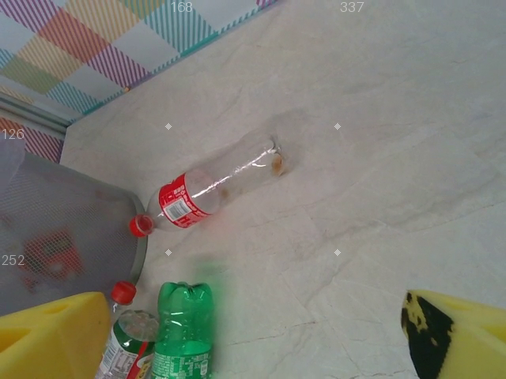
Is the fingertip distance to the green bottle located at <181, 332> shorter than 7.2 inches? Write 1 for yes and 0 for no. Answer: 0
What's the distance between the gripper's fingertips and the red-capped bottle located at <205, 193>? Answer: 10 inches
